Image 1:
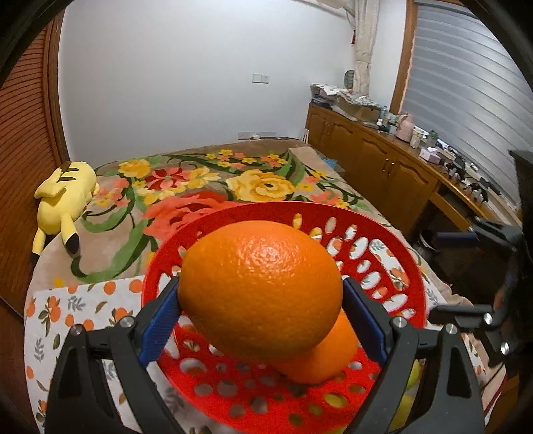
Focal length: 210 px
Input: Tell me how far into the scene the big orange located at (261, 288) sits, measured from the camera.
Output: 7.5 cm.
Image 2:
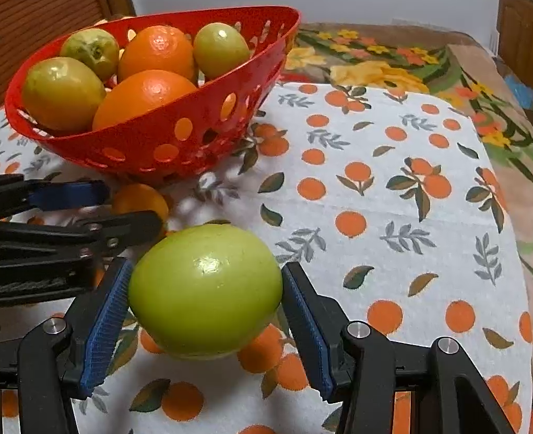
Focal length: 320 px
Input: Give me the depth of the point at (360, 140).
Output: 26.4 cm.
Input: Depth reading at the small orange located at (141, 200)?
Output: 19.2 cm.
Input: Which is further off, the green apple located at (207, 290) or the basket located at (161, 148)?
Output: The basket.
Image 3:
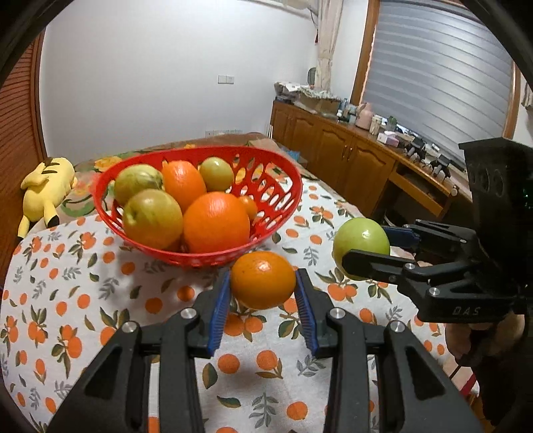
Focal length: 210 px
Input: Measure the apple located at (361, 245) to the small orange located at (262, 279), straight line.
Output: 8.5 cm.
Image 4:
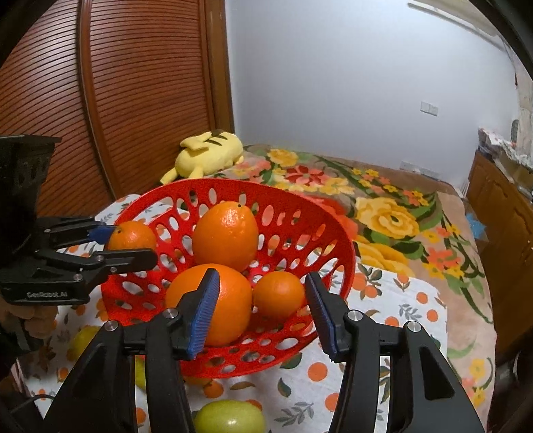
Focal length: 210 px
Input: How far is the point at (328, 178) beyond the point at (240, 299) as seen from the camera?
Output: 89.6 cm.
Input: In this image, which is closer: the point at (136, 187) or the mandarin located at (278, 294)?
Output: The mandarin located at (278, 294).
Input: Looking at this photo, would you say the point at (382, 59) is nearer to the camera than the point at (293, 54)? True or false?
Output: True.
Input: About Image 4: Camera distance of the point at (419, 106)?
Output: 125.9 cm.
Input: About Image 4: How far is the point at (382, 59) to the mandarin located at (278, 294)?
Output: 197.4 cm.
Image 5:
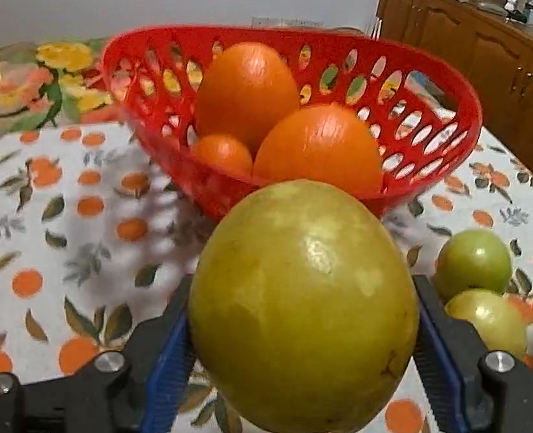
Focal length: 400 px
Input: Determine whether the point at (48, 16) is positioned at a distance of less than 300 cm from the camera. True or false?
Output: True.
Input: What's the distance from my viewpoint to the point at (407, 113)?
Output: 29.8 cm.
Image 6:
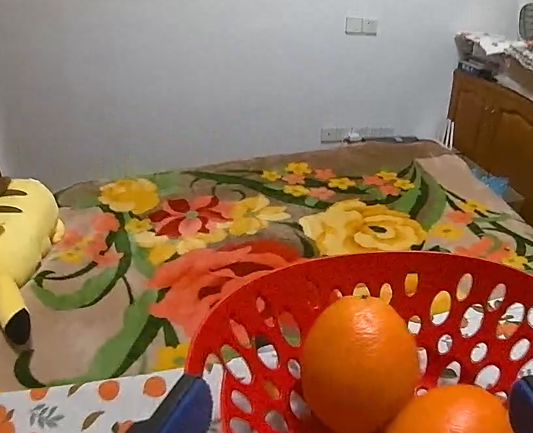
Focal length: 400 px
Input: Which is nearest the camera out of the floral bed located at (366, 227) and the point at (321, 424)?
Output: The point at (321, 424).
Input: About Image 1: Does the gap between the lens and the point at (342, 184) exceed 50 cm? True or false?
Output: True.
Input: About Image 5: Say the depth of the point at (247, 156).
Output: 25.3 cm.
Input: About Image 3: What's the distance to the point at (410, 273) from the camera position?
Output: 9.8 cm.
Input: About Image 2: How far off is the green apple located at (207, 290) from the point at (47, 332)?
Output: 5.1 cm.
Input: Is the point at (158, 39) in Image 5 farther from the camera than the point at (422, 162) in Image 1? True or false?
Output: False.
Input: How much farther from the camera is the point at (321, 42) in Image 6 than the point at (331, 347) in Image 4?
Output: 183.7 cm.
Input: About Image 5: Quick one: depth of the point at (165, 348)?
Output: 8.8 cm.
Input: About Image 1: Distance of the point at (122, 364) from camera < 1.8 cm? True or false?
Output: False.
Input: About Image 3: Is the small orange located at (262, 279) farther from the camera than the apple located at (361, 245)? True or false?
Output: False.
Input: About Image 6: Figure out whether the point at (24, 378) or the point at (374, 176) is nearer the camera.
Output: The point at (24, 378).
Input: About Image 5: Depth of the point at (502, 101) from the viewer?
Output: 140.4 cm.
